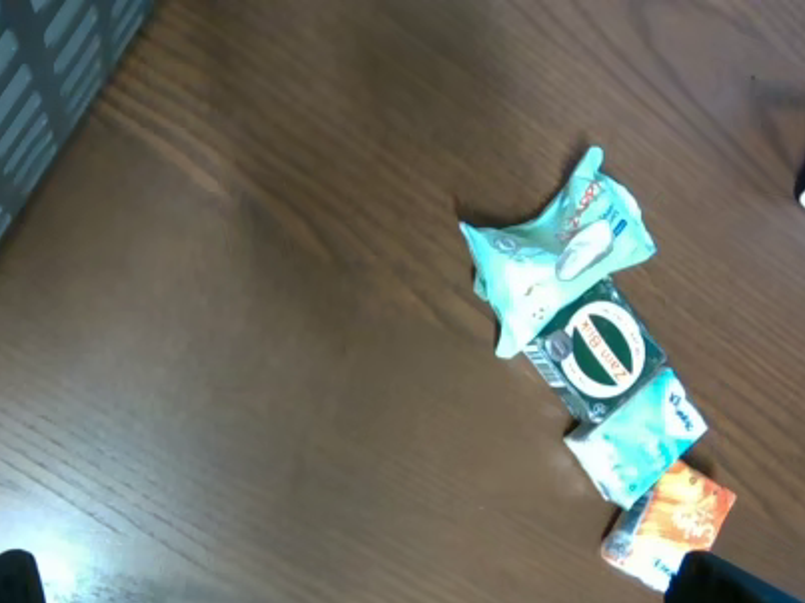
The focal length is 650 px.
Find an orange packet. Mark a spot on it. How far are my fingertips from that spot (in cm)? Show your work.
Where the fingertips would meet: pixel (344, 590), depth ≈ 9.5 cm
Orange packet: pixel (672, 522), depth ≈ 38.2 cm
Forward = object depth - fingertip depth = 38.2 - 9.5 = 28.7 cm
Right of the fingertips ≈ 19.1 cm
Down from the fingertips ≈ 6.2 cm
Distance = √(forward² + right² + down²) = √(28.7² + 19.1² + 6.2²) = 35.0 cm
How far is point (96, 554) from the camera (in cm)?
33.3
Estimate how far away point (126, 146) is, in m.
0.336
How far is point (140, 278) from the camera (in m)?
0.338
